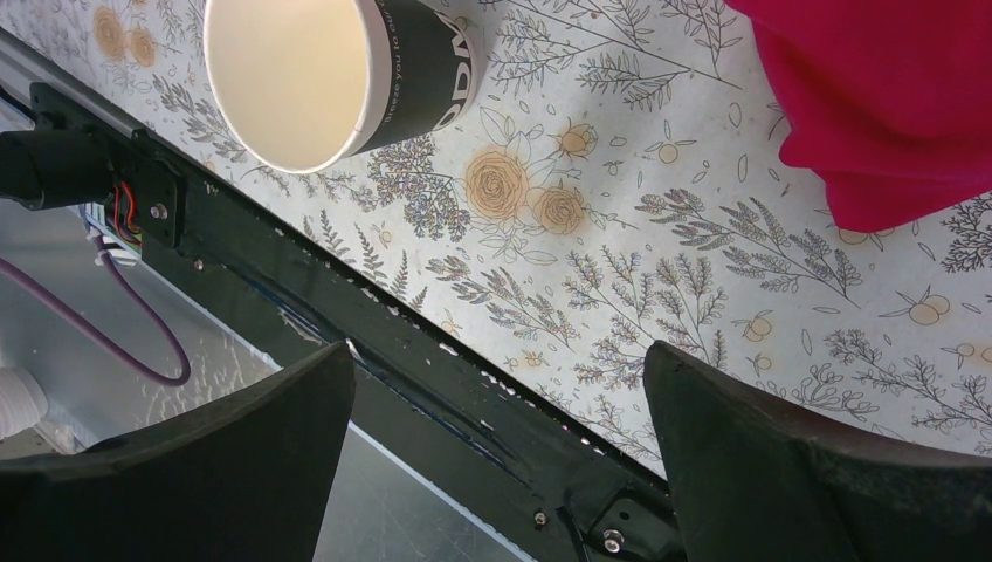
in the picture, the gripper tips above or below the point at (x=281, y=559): Above.
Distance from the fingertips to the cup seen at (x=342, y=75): 12.5 centimeters.
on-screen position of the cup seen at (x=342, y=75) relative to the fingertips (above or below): Above.
